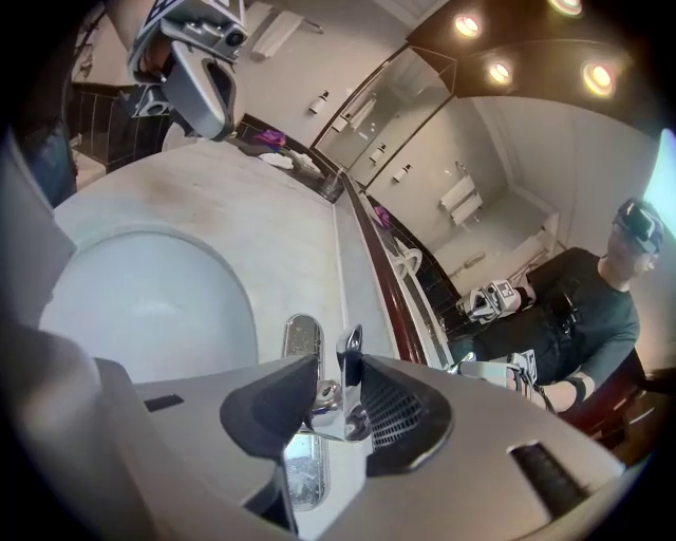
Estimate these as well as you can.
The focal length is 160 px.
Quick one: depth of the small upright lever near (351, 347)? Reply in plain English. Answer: About 10.5 cm from the camera.
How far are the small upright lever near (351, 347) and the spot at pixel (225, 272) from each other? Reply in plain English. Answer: About 22.4 cm, straight-line.
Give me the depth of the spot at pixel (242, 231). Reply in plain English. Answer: 28.7 cm from the camera.
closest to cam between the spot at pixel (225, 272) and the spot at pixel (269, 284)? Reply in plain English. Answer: Going with the spot at pixel (225, 272).
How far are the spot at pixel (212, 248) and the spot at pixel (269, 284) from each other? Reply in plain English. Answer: It's about 11.6 cm.
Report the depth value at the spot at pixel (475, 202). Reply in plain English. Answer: About 119.1 cm.
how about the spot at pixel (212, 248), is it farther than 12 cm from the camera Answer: Yes
